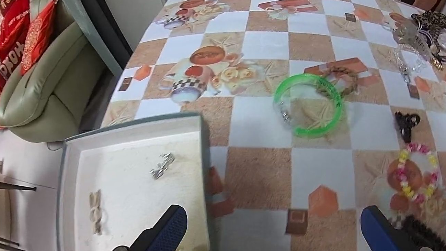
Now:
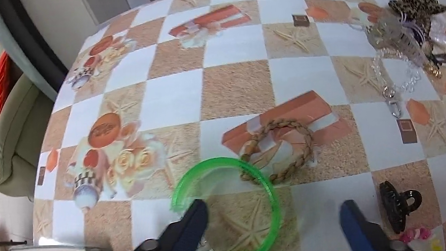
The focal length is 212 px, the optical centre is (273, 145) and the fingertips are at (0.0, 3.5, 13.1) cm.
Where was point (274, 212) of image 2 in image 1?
[337, 108]
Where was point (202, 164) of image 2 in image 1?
[296, 77]
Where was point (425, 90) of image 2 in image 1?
[429, 74]
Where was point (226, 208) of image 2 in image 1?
[306, 106]
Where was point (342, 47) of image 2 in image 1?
[376, 38]
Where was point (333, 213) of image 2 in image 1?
[368, 120]
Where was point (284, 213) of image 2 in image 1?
[341, 113]
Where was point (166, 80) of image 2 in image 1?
[261, 34]
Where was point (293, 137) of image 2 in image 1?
[346, 78]
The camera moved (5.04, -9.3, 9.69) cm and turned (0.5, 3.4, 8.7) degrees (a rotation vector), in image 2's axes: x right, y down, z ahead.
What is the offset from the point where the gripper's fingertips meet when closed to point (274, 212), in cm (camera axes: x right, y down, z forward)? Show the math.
Match in image 1: (337, 108)
Lens distortion: small
With the camera's turn undone = (337, 108) rotated by (-0.5, -3.4, -8.7) degrees = (317, 102)
Shift in y = 102 - 212 = -110 px
Pixels from centre = 102 - 145 = -43 px
Depth = (focal length · move down - pixels from centre · move ahead) / shift = (212 · (-9.3) - (-43) · 9.69) / (-110) = (-1971.6 - (-416.67)) / (-110) = -1554.93 / (-110) = 14.1 cm
Right of the camera = (x - centre x) · depth / focal length = (274 - 273) · 14.1 / 212 = 0.1 cm
Down from the camera = (y - centre y) · depth / focal length = (212 - 145) · 14.1 / 212 = 4.5 cm
Offset = (right, down, depth) - fingertips = (0.1, 4.5, 14.1) - (0.0, 3.5, 13.1) = (0.1, 1.0, 1.0) cm
Would the fingertips close on that exact spot? maybe
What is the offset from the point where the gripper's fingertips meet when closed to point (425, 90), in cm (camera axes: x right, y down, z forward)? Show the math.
Match in image 1: (429, 74)
Lens distortion: too large to triangulate
Depth by eye ≈ 19.4 cm
Right of the camera ≈ 17.7 cm
Down from the camera ≈ -6.4 cm
Offset = (right, down, depth) - fingertips = (17.7, -6.4, 19.4) - (0.0, 3.5, 13.1) = (17.7, -9.9, 6.3) cm
Would the fingertips close on that exact spot? no
